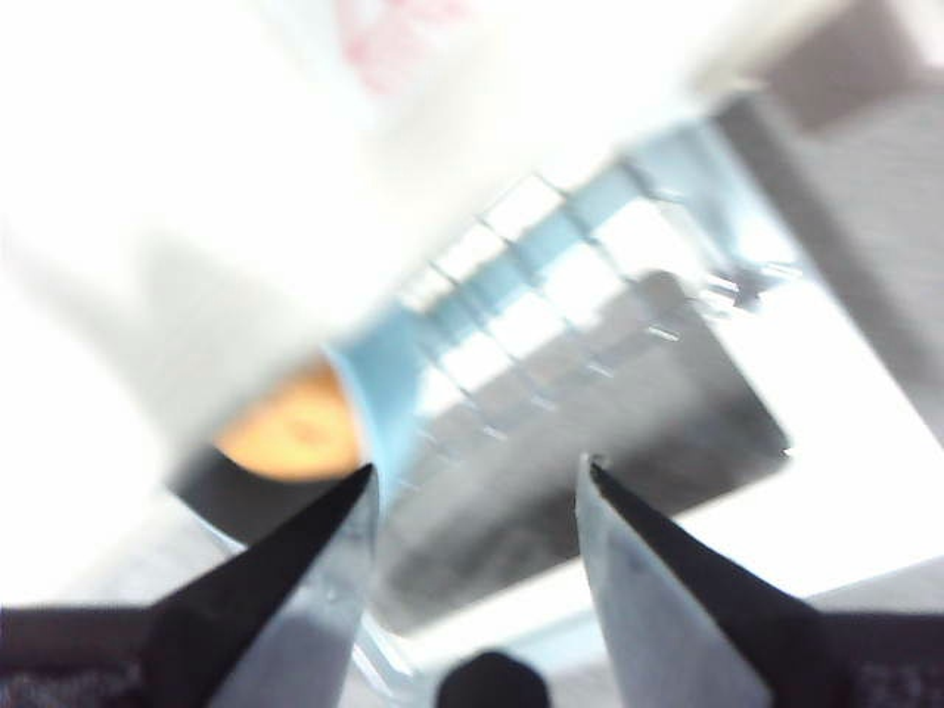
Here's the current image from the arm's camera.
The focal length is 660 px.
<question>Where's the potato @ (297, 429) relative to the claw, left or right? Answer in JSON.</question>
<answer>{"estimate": "left"}</answer>
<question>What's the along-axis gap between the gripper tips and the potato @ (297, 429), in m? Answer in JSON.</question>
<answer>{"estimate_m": 0.056}</answer>
